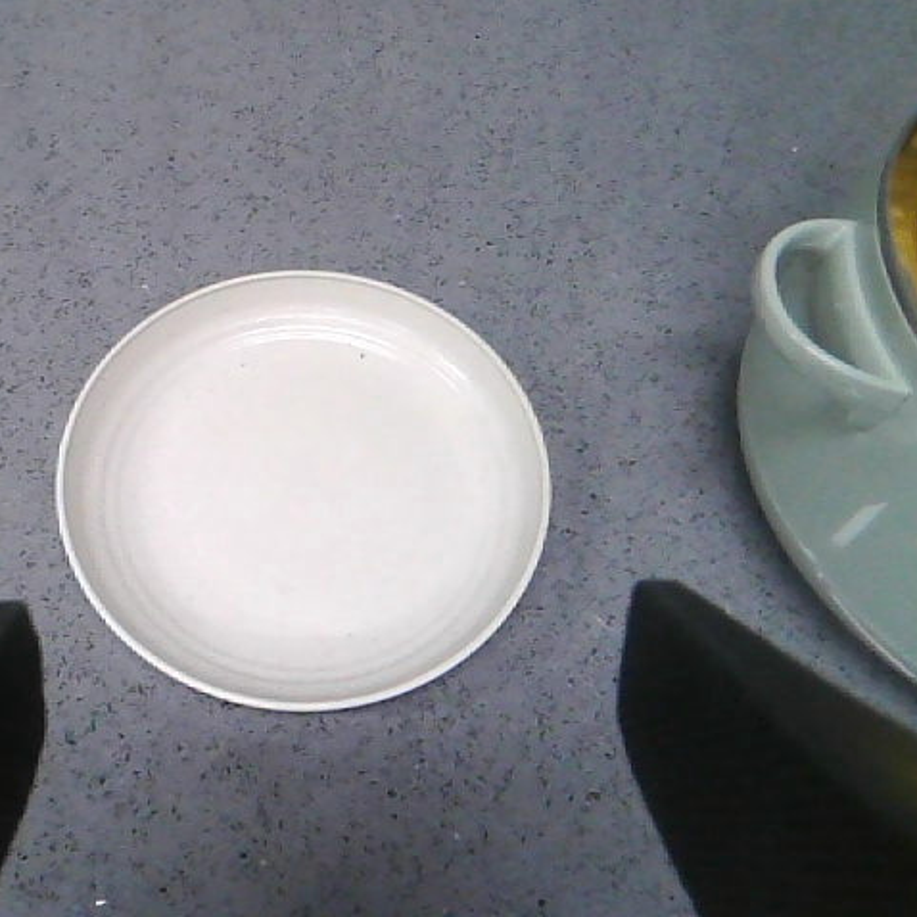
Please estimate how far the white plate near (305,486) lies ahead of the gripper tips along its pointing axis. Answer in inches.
10.2
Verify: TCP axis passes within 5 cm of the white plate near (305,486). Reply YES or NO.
NO
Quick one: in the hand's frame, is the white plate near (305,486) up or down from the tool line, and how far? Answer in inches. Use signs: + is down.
4.0
